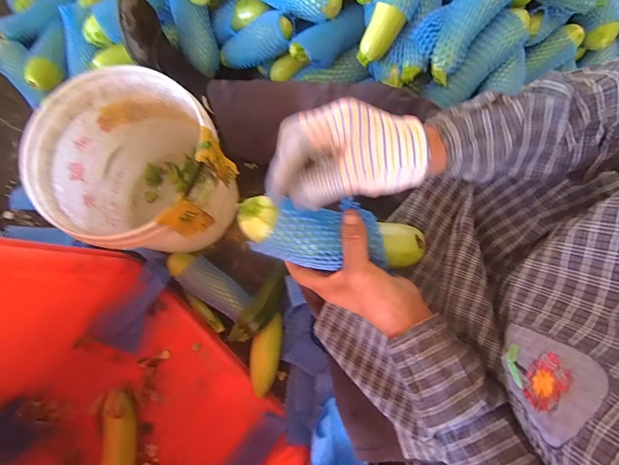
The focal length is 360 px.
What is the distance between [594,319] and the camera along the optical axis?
10.07 inches

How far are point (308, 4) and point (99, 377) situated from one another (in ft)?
2.56

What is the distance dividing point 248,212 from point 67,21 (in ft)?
2.03

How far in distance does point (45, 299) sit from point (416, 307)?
1.769 feet

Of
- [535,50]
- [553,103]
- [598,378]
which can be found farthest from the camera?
[535,50]

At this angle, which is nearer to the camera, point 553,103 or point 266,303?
point 553,103

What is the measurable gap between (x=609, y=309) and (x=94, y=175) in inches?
28.38

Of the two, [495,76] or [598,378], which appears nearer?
[598,378]

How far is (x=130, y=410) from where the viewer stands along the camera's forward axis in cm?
63.3

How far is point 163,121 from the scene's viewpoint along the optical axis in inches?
26.34

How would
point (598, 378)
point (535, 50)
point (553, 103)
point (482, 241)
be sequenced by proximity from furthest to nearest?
1. point (535, 50)
2. point (482, 241)
3. point (553, 103)
4. point (598, 378)

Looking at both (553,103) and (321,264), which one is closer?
(553,103)

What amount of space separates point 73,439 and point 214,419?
10.53 inches

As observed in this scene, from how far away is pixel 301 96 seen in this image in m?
0.55

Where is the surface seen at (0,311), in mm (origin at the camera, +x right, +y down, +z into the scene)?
(-415, 106, 492)

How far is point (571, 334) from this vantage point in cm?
25.7

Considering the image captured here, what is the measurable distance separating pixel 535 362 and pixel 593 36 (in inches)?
27.44

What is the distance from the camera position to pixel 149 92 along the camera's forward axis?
1.934 ft

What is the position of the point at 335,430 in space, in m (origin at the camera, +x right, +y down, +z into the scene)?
(0.042, 0.323, 0.581)

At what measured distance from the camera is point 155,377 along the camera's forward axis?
65.5 centimetres

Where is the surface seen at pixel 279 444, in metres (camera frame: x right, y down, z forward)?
(-0.052, 0.370, 0.624)

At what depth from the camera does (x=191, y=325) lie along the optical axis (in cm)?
67.3

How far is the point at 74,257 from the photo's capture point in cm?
55.2
